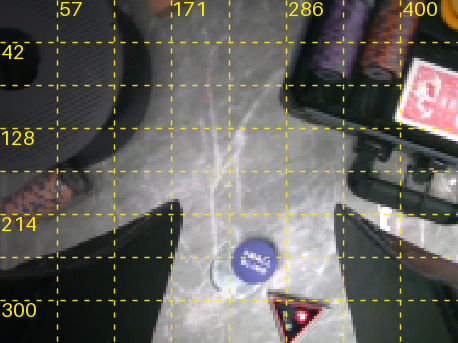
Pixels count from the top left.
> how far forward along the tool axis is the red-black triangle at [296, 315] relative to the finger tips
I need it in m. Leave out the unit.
0.011
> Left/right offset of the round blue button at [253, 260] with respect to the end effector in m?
left by 0.011
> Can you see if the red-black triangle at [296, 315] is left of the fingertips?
Nope.
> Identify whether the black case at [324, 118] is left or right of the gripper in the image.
right
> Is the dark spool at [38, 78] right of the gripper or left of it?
left
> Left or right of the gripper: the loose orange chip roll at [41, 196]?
left
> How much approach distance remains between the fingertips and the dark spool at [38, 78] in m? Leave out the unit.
0.150
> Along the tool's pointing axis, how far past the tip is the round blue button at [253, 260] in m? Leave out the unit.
0.053
